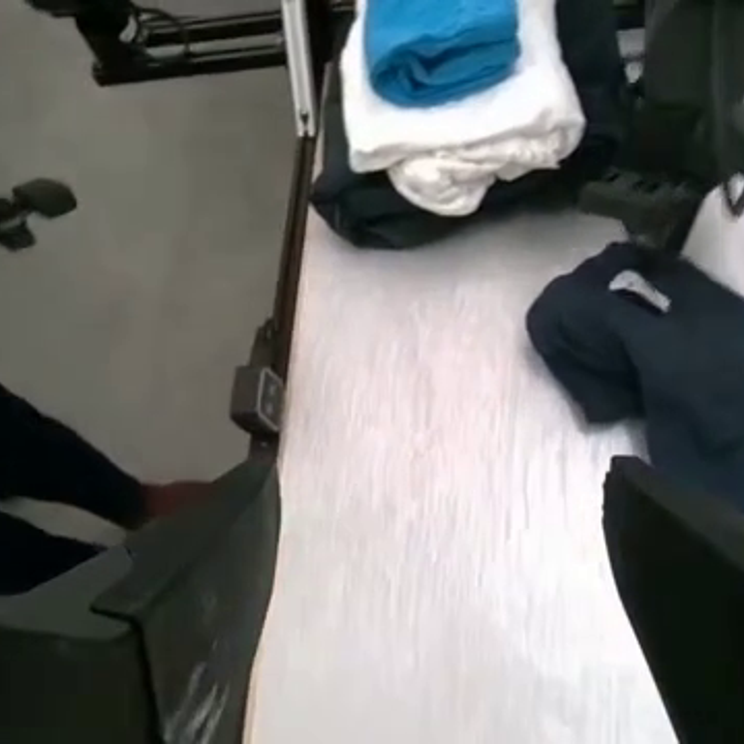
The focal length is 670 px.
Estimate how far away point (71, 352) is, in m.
1.711
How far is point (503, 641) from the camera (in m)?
0.473
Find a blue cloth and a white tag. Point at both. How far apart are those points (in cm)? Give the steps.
Blue cloth: at (441, 42), depth ≈ 54.1 cm
White tag: at (629, 282), depth ≈ 53.1 cm
Gap across the image ≈ 24.7 cm
Depth gap = 54.1 - 53.1 = 1.0 cm
Total distance = √(gap across the image² + depth gap²) = √(24.7² + 1.0²) = 24.7 cm
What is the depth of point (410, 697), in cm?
46.7
